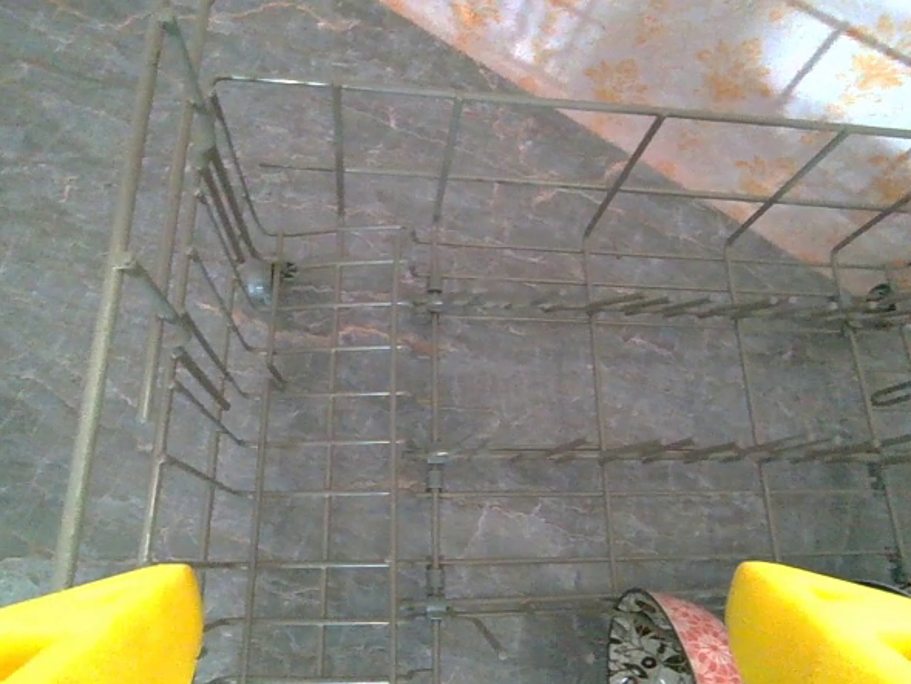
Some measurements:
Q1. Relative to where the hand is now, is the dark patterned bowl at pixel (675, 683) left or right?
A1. Right.

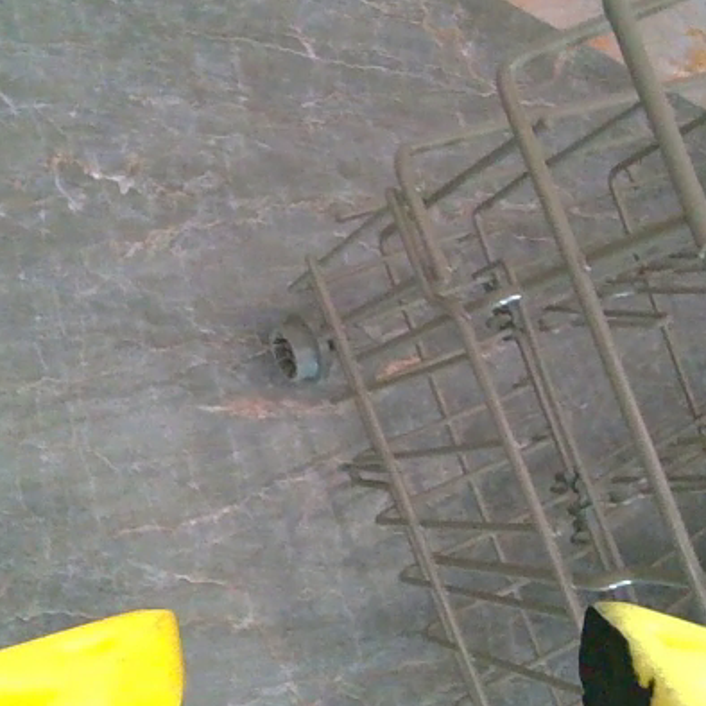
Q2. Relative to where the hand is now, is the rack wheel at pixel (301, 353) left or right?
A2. Left.

